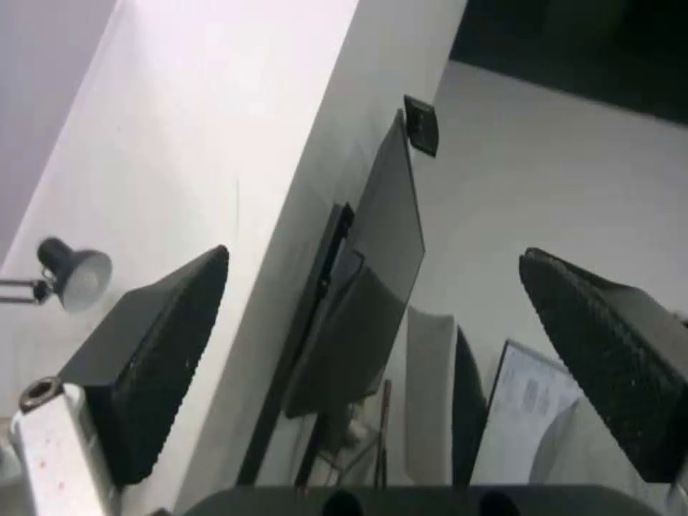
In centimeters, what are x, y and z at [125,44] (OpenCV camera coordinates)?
(-67.2, -48.3, 98.8)

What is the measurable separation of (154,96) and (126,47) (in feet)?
0.432

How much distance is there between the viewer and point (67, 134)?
1038mm

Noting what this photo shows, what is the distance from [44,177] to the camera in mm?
1057

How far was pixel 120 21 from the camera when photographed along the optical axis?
998 millimetres

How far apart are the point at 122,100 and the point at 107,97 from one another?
0.137ft

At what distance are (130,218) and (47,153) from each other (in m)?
0.387

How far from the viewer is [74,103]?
106.4 cm

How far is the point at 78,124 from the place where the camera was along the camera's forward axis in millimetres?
1026

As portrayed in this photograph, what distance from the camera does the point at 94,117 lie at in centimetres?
101.0

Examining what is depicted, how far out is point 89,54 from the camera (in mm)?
1075

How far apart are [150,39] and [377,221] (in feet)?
2.537

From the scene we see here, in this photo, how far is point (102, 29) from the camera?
1.073m

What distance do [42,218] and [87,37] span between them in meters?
0.458

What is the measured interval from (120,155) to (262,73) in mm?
478

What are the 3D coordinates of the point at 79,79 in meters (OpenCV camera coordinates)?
(-0.880, -0.442, 1.070)

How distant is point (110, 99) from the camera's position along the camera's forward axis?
1.010 metres

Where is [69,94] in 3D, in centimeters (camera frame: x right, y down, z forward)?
(-90.3, -40.1, 105.8)
